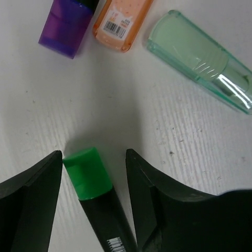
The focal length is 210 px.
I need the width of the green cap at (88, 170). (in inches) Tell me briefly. Probably around 1.0 in.
